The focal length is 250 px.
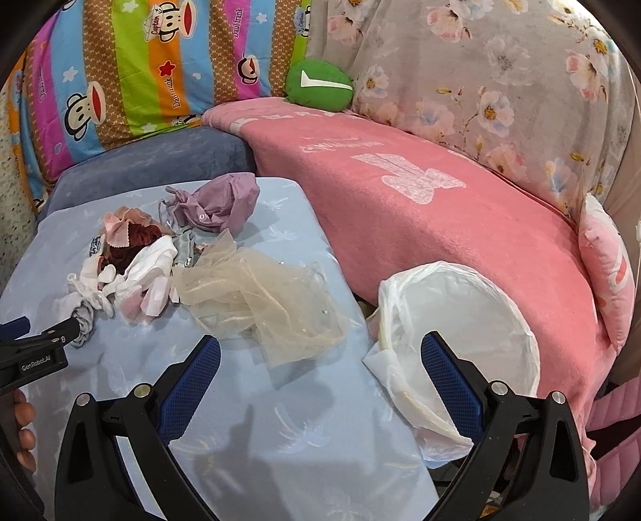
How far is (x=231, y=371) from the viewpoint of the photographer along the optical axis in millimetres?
199

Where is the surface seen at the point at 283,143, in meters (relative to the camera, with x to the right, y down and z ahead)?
(-0.098, -0.321, 0.571)

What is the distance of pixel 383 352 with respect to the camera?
8.57 inches

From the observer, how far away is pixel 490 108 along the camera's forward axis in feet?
1.98

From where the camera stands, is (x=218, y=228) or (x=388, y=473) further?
(x=218, y=228)

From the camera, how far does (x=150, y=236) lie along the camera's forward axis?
24.1 cm

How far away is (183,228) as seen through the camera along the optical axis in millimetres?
332

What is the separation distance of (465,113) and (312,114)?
610 mm

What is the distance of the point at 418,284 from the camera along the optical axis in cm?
32.2

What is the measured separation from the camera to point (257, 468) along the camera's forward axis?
142 mm

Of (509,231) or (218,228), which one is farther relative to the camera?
(509,231)

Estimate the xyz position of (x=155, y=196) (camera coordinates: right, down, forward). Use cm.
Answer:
(-32.7, -14.2, 39.1)

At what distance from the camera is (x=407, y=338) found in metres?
0.41

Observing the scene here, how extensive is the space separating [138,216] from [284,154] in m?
0.42

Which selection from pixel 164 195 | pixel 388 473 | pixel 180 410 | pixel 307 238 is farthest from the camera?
pixel 164 195

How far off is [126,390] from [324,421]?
0.19m

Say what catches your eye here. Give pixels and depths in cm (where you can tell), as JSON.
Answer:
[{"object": "floral cover", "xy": [501, 80]}, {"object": "white bag", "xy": [461, 321], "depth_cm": 36.1}, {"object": "pink blanket", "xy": [421, 209], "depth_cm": 39.2}]

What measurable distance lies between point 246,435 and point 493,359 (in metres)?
0.36
